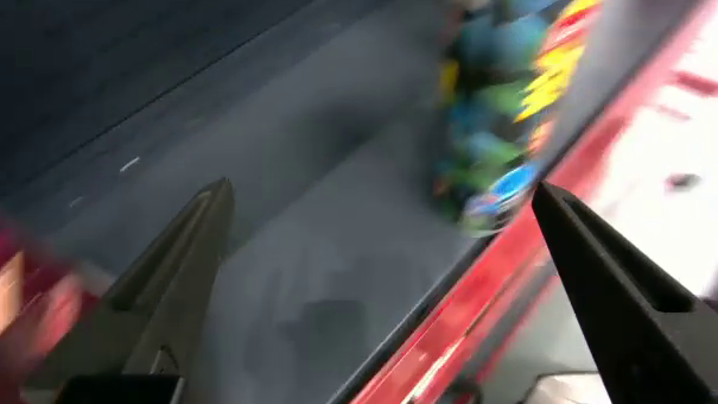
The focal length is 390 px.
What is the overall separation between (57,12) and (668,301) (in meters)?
0.368

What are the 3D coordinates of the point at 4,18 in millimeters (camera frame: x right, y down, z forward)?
(-231, -120, 254)

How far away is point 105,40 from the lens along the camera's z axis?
0.300 meters

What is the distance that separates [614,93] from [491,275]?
0.709 ft

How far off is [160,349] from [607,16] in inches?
20.71

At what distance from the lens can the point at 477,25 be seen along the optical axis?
6.98 inches

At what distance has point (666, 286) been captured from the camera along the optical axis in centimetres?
8.4

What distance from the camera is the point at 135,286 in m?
0.081

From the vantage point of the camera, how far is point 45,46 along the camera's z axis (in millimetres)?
276

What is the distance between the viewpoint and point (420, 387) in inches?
10.47

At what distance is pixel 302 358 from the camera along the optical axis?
0.255m

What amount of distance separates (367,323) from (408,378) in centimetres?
4.5

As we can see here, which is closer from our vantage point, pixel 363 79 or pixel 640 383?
pixel 640 383

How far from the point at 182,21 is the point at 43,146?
0.151 metres

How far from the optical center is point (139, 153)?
364 mm

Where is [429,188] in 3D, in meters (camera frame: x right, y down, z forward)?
(0.058, -0.011, 0.325)

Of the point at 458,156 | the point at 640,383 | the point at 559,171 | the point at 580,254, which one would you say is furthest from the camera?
the point at 559,171

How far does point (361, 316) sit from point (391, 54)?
29.6cm

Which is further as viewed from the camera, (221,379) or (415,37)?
(415,37)

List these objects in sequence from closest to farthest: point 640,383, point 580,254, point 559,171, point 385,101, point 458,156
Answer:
1. point 640,383
2. point 580,254
3. point 458,156
4. point 559,171
5. point 385,101

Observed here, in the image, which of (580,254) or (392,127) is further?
(392,127)

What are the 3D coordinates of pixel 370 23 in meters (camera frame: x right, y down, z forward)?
(0.014, -0.216, 0.474)

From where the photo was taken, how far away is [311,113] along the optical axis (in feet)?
1.292
